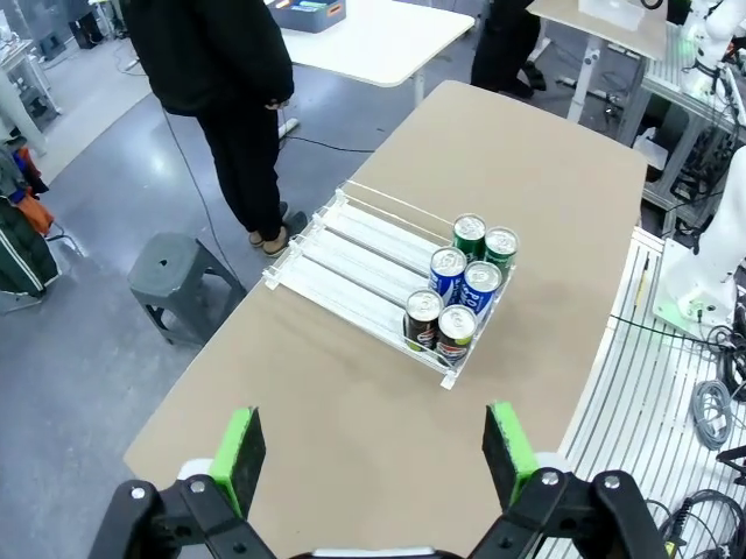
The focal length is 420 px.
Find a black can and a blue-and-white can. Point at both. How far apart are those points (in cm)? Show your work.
Black can: at (423, 303), depth ≈ 57.7 cm
Blue-and-white can: at (449, 261), depth ≈ 58.7 cm
Offset in the image plane ≈ 7.0 cm
Depth offset = 58.7 - 57.7 = 1.0 cm
Total distance = √(offset in the image plane² + depth offset²) = √(7.0² + 1.0²) = 7.1 cm
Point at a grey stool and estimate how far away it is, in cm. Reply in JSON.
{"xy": [169, 268], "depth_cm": 136.8}
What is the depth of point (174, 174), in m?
2.230
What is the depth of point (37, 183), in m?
1.702
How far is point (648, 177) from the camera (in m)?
1.823
